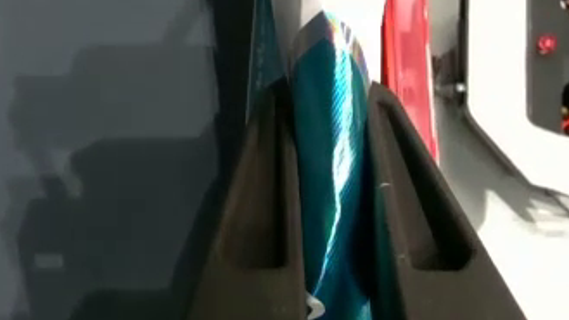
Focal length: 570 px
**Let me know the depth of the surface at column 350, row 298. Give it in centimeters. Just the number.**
10.4

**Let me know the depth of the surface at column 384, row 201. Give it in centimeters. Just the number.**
9.6

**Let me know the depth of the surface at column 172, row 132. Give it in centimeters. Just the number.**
19.6

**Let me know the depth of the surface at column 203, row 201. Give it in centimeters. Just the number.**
19.5

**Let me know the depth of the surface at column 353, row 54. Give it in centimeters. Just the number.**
10.8

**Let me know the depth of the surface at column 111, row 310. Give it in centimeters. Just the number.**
19.5

